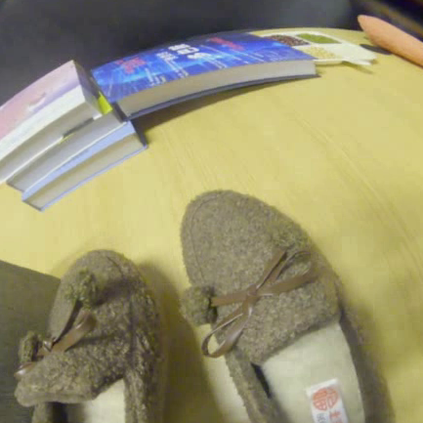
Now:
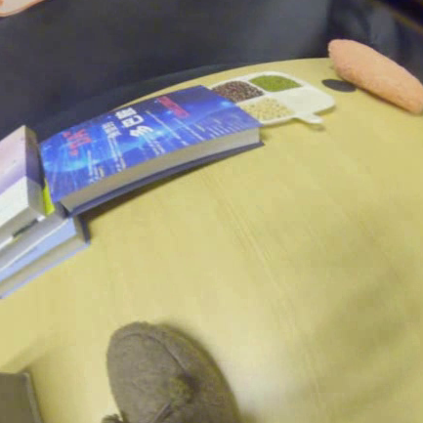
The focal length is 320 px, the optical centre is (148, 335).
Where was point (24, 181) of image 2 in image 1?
[79, 88]
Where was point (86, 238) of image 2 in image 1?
[143, 142]
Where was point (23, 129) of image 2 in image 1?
[71, 62]
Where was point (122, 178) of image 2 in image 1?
[185, 85]
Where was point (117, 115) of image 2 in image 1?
[170, 48]
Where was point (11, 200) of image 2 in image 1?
[64, 103]
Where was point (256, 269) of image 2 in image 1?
[337, 164]
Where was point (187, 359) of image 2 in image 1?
[282, 232]
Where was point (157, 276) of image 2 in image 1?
[229, 171]
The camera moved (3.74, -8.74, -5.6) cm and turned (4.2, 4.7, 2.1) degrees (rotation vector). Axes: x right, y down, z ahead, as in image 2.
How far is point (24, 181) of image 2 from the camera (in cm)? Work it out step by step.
Match in image 1: (79, 88)
Lens distortion: too large to triangulate
Depth by eye ~ 32.0 cm
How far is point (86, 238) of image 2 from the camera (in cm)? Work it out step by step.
Match in image 1: (143, 142)
Lens distortion: too large to triangulate
Depth by eye ~ 37.5 cm
